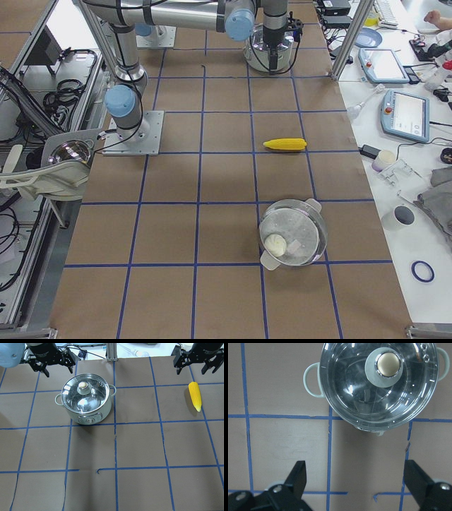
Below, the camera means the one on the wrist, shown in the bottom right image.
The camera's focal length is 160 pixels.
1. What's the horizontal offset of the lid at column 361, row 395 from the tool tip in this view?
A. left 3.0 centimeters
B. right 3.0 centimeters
B.
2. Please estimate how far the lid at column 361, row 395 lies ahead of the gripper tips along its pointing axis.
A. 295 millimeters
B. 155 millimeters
A.
